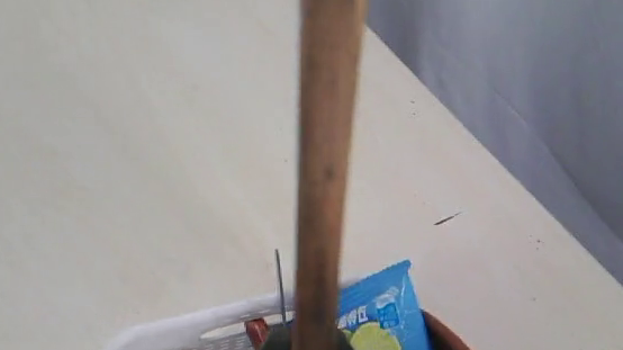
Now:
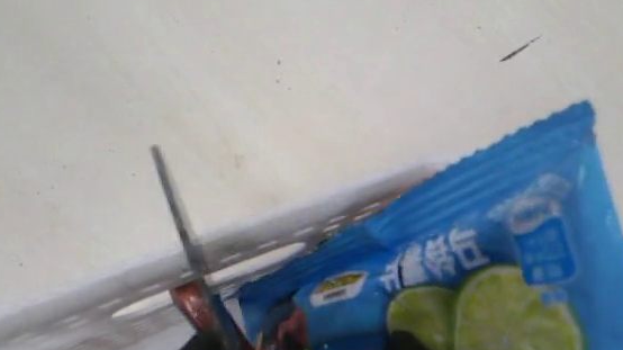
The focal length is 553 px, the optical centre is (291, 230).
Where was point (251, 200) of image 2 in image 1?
[274, 290]
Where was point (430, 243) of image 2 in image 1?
[351, 311]
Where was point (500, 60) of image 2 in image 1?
[435, 223]
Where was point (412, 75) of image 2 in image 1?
[379, 227]
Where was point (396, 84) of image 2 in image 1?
[369, 231]
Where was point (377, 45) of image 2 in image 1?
[359, 207]
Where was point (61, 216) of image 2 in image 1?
[165, 286]
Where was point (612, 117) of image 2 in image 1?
[503, 265]
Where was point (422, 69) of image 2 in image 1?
[385, 223]
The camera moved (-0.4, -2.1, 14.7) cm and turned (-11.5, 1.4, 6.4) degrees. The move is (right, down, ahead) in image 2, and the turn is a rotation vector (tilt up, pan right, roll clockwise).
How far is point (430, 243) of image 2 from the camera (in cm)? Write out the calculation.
Same point in image 1: (351, 311)
Lens distortion: small
Corrected for the turn = (351, 311) rotated by (11.5, -1.4, -6.4) degrees = (339, 193)
Shift in x = 339 - 430 = -91 px
Pixels from centre = 339 - 291 = 48 px
Depth = (focal length × move right - pixels from centre × move ahead) / shift = (553 × (-0.4) - 48 × 14.7) / (-91) = (-221.2 - 705.6) / (-91) = -926.8 / (-91) = 10.2 cm
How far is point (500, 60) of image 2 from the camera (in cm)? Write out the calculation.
Same point in image 1: (435, 223)
Lens distortion: small
Corrected for the turn = (435, 223) rotated by (11.5, -1.4, -6.4) degrees = (416, 95)
Shift in x = 416 - 500 = -84 px
Pixels from centre = 416 - 291 = 125 px
Depth = (focal length × move right - pixels from centre × move ahead) / shift = (553 × (-0.4) - 125 × 14.7) / (-84) = (-221.2 - 1837.5) / (-84) = -2058.7 / (-84) = 24.5 cm
